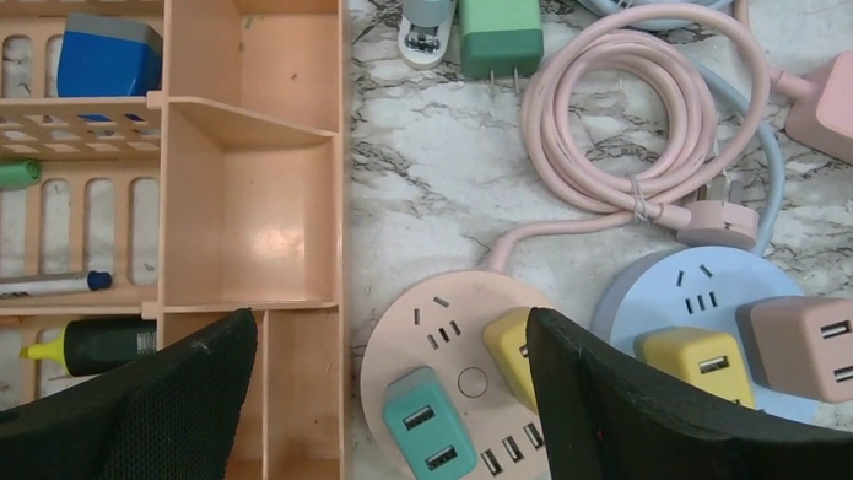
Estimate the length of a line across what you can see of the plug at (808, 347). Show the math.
True span ≈ 4.3 cm
Edge pixels: (795, 297), (822, 400)
Span in pixels = √((822 − 795)² + (400 − 297)²) = 106 px
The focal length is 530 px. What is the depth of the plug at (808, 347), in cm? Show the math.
Depth = focal length × true span / span in pixels = 530 × 4.3 / 106 = 21.5 cm
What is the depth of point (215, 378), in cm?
11.8
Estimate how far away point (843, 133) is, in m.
0.268
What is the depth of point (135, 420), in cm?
8.4
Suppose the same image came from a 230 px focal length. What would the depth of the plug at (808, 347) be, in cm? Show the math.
Depth = focal length × true span / span in pixels = 230 × 4.3 / 106 = 9.3 cm
